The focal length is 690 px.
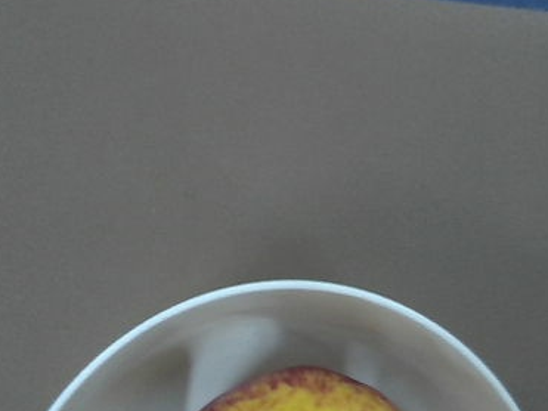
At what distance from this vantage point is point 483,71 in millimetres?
204

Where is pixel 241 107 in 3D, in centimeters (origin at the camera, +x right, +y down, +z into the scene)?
(-0.9, -2.8, 19.8)

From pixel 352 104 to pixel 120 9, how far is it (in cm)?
7.3

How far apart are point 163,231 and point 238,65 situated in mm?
52

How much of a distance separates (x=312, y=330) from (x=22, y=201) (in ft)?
0.29

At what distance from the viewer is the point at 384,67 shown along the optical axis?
0.20 meters

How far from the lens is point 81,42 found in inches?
7.70

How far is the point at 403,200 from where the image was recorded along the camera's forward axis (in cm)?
19.9

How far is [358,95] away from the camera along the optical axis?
20.0 cm

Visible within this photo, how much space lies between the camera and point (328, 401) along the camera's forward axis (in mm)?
155

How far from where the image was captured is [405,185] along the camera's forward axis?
0.20 metres

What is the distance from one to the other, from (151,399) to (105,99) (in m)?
0.08

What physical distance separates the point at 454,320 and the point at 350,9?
0.312ft

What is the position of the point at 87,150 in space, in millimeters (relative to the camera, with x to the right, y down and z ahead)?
(-53, -16, 194)

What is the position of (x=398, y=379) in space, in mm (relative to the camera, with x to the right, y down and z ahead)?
(32, 45, 181)

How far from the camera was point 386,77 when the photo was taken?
0.20 m

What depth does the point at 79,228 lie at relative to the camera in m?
0.19

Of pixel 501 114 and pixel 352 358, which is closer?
pixel 352 358
